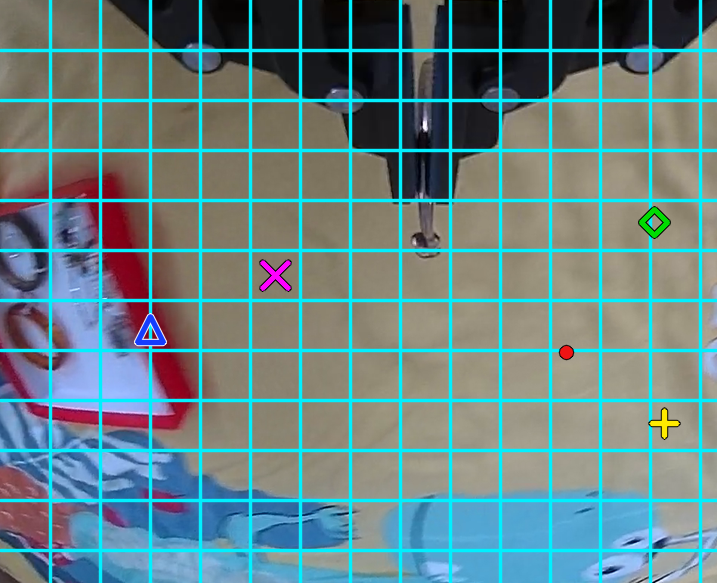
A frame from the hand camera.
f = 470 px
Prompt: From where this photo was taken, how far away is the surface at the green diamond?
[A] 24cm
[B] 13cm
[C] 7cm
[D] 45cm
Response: A

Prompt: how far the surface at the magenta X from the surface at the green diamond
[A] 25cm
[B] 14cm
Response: A

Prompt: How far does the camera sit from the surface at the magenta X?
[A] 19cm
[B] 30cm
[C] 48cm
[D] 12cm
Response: B

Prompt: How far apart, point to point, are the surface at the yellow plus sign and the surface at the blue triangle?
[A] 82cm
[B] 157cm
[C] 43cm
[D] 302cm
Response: C

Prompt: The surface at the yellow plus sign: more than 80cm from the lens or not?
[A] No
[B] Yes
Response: A

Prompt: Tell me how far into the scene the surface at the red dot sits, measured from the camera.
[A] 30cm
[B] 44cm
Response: A

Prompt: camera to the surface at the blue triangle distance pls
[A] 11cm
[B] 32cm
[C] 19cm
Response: B

